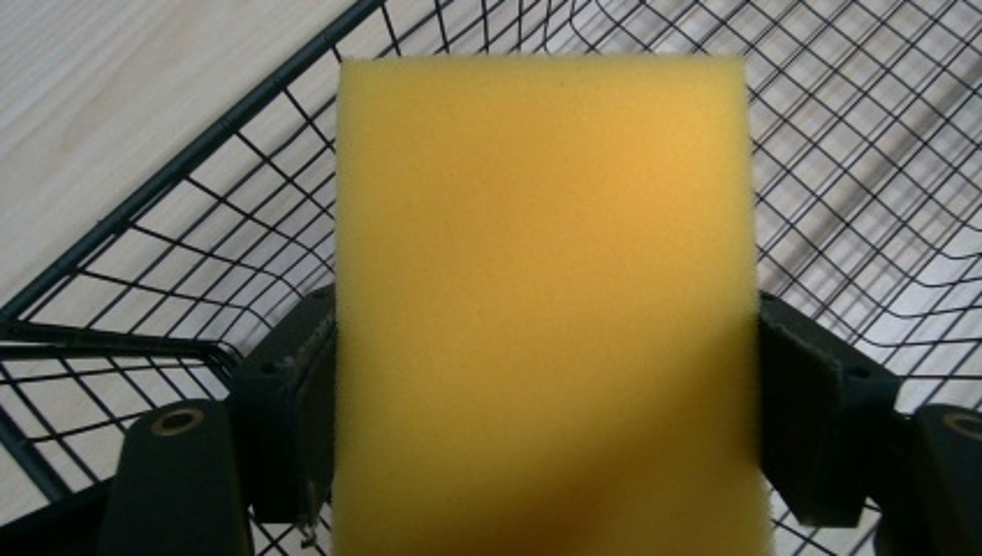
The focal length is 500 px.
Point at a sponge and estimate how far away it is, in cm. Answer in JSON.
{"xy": [545, 313], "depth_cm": 7.7}
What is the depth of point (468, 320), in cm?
7.7
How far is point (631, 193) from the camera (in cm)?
7.8
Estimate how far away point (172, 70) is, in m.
0.178
